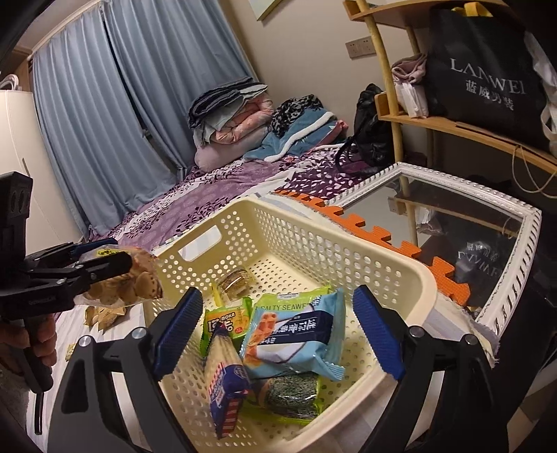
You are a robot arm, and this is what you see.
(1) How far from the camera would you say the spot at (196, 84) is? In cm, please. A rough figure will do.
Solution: 138
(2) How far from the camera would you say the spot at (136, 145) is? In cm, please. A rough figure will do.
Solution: 125
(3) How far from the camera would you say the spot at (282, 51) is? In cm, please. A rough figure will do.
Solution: 106
